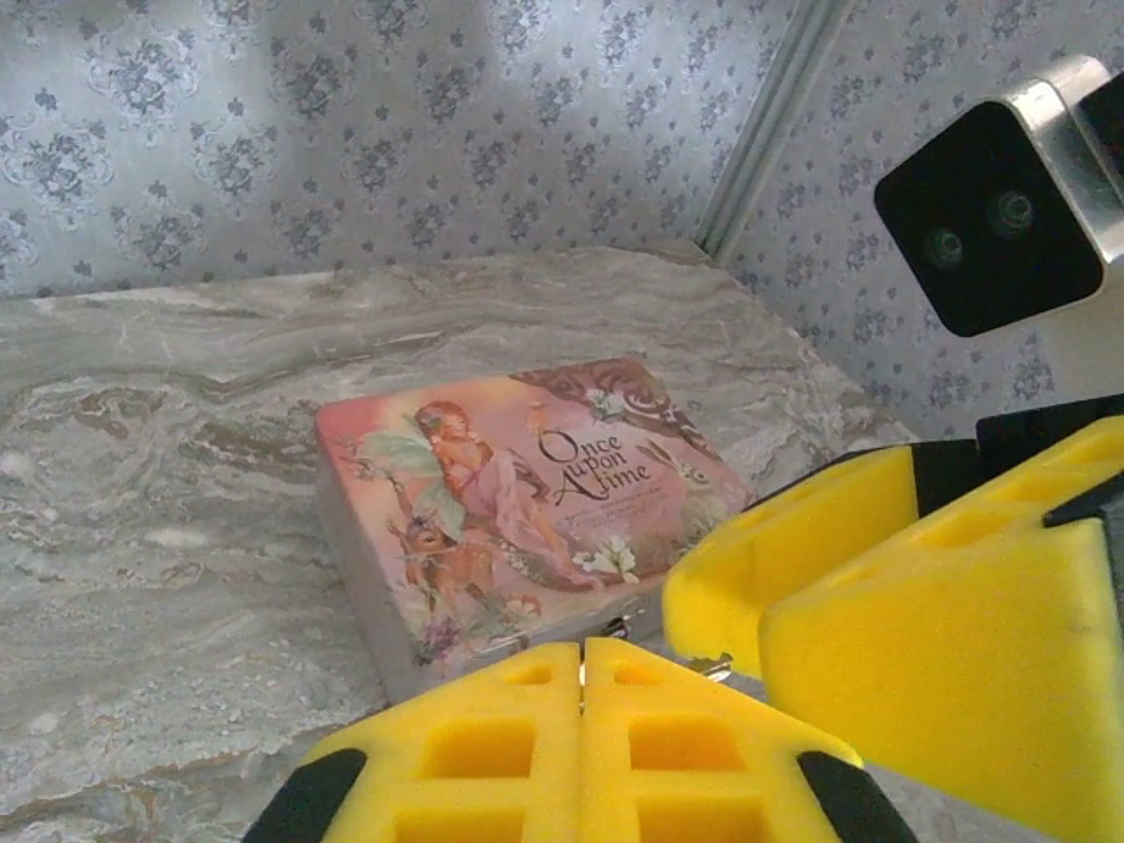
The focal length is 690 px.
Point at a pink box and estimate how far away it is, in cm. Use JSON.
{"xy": [510, 510], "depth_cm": 38.8}
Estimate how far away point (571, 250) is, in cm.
80.3
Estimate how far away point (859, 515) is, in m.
0.14
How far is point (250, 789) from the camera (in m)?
0.33
